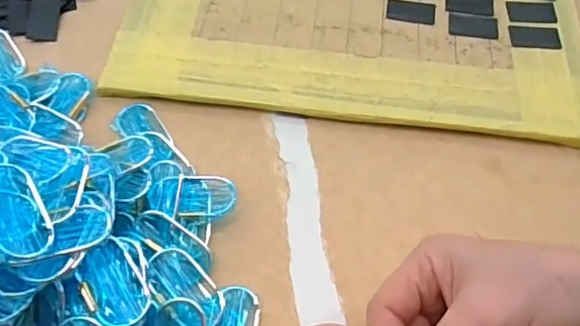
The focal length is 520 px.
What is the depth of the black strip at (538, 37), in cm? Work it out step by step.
Endpoints: (509, 35), (560, 39)
Actual span: about 4.4 cm
Apparent span = sqrt((560 - 509)^2 + (39 - 35)^2) = 51 px
Depth = focal length * actual span / apparent span = 520 * 4.4 / 51 = 44.9 cm
